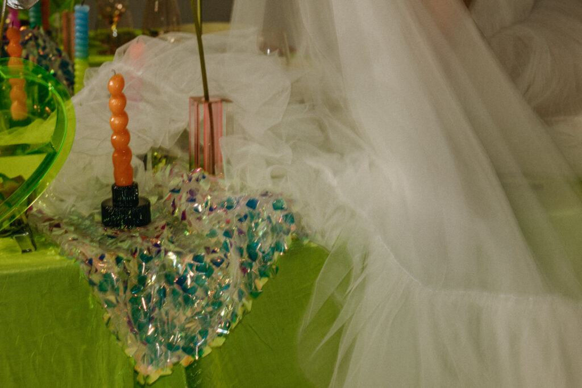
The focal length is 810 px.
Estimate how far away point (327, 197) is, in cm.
138.3
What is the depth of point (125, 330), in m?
1.259
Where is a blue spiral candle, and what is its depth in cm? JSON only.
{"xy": [80, 44], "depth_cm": 202.6}
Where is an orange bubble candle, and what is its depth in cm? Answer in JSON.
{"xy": [122, 168], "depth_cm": 130.1}
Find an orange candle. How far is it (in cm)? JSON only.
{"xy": [120, 133], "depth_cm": 130.3}
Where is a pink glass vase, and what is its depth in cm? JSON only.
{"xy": [208, 133], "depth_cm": 145.3}
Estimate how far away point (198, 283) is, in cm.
127.3
